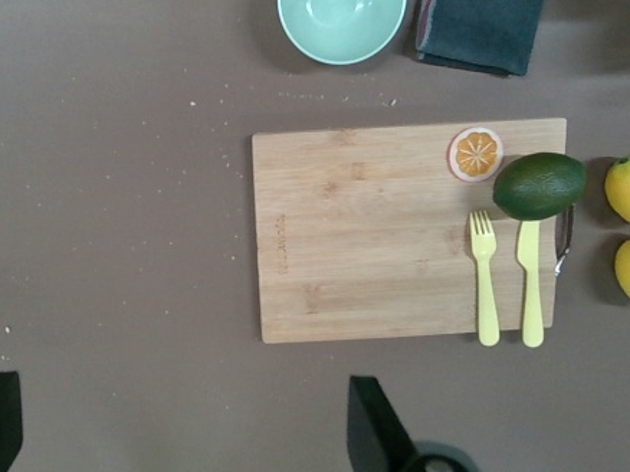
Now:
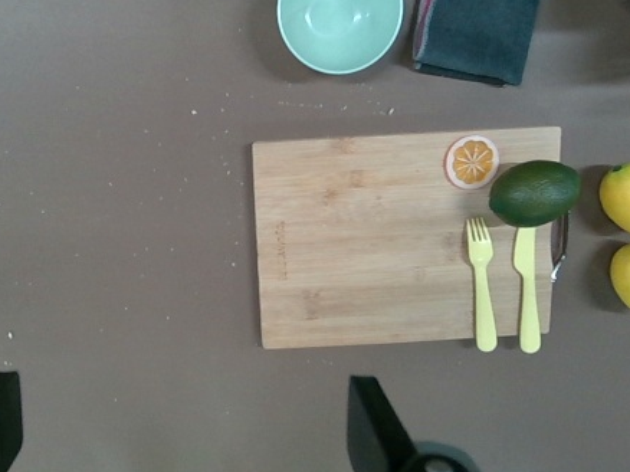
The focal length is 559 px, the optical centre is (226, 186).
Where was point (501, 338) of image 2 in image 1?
[503, 332]
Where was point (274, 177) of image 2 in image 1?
[274, 170]
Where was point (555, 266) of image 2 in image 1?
[559, 260]
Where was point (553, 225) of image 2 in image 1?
[557, 218]
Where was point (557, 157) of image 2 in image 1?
[562, 149]
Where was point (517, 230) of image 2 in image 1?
[520, 224]
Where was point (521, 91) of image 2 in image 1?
[526, 81]
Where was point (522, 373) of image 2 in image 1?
[524, 367]
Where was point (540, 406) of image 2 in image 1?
[542, 400]
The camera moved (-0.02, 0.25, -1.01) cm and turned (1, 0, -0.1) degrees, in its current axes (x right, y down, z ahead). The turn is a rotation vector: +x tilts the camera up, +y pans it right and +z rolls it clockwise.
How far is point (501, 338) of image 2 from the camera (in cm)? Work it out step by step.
In image 1: (503, 332)
Lens distortion: small
Without the rotation = (503, 332) rotated by (-1, 0, 0.1) degrees = (504, 343)
Shift in y = 343 - 338 = 5 px, too small to triangulate
Depth by eye ≈ 63.9 cm
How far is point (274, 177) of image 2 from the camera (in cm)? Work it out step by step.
In image 1: (274, 170)
Lens distortion: small
Without the rotation = (274, 170) rotated by (-1, 0, 0.1) degrees = (274, 180)
Shift in y = 180 - 177 = 3 px, too small to triangulate
Depth by eye ≈ 59.7 cm
